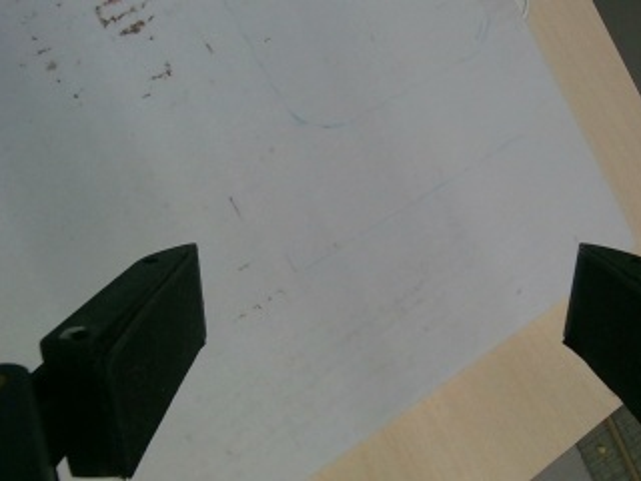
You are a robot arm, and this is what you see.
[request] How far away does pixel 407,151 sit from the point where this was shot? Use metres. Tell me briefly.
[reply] The distance between the lens and pixel 407,151 is 0.311 m.
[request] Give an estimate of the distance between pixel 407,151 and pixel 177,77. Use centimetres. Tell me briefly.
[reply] Straight-line distance, pixel 407,151 to pixel 177,77: 16.3 cm.
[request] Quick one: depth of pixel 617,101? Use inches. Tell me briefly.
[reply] Pixel 617,101 lies at roughly 13.9 in from the camera.
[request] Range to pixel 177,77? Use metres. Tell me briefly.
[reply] The camera is separated from pixel 177,77 by 0.287 m.
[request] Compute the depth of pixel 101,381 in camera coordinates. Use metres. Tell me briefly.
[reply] In camera coordinates, pixel 101,381 has a depth of 0.063 m.
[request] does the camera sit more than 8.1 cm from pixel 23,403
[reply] No
